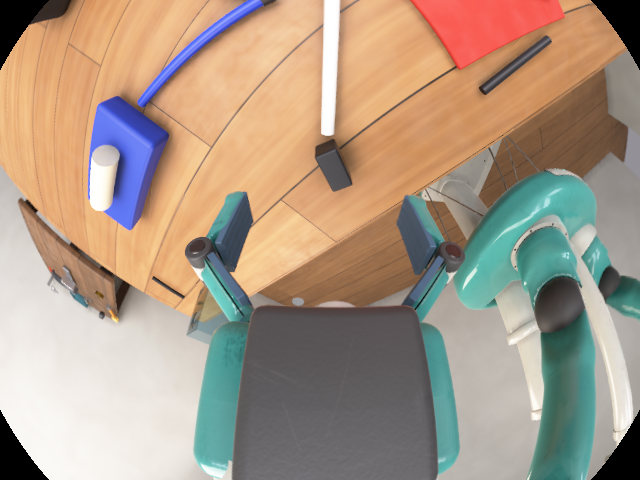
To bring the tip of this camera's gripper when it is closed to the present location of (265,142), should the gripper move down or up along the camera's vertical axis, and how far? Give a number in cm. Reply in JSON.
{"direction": "up", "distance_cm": 10.6}

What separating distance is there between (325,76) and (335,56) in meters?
0.026

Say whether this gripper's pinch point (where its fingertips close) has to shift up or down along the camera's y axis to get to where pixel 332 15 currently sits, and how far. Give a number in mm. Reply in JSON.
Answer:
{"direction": "up", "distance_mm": 202}

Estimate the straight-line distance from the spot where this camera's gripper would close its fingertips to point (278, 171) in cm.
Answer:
18.3

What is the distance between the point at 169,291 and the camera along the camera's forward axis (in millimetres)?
563

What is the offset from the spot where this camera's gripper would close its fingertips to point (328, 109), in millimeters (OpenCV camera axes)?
(6, -125, 80)

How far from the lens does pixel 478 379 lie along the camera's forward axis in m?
1.006

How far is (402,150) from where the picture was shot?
26.2 centimetres

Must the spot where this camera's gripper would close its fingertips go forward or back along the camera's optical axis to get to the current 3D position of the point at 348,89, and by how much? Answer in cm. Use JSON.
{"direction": "forward", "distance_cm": 7.4}

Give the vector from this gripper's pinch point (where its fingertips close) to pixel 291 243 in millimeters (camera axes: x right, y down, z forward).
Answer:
(-56, 27, 261)

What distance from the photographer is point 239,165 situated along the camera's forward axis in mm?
282

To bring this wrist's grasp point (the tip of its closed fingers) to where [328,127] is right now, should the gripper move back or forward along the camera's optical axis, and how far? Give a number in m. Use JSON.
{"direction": "forward", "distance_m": 0.096}

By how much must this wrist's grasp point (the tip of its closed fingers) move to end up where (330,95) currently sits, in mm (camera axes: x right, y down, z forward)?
(8, -137, 68)

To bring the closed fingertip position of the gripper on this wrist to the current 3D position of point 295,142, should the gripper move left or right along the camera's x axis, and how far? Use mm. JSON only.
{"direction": "left", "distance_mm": 35}

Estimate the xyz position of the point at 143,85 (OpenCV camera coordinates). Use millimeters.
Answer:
(-242, -212, 174)

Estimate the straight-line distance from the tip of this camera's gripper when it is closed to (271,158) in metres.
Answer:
0.181

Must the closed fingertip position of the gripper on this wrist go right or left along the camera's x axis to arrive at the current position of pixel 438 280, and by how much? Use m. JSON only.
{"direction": "right", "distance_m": 0.049}

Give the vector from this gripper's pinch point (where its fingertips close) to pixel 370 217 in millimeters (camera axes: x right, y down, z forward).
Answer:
(79, -16, 214)

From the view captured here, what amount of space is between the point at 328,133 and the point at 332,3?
0.513 feet
